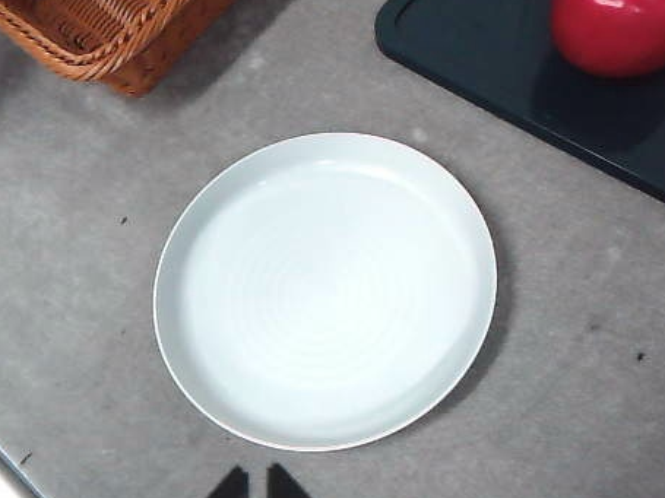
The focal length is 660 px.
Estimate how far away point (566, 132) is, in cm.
35.9
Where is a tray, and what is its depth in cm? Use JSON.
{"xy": [506, 56], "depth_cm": 38.6}
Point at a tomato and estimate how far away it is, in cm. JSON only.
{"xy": [626, 21], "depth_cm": 31.7}
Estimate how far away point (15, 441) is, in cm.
39.1
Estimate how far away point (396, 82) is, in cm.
40.5
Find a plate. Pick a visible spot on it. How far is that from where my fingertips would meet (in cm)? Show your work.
Where the fingertips would meet: pixel (259, 487), depth ~ 12.3 cm
Plate: pixel (328, 286), depth ~ 36.8 cm
Ahead = object depth - fingertip depth = 36.8 - 12.3 = 24.5 cm
Right of the fingertips ~ 4.0 cm
Down from the fingertips ~ -5.4 cm
Total distance = sqrt(ahead**2 + right**2 + down**2) = sqrt(24.5**2 + 4.0**2 + (-5.4)**2) = 25.4 cm
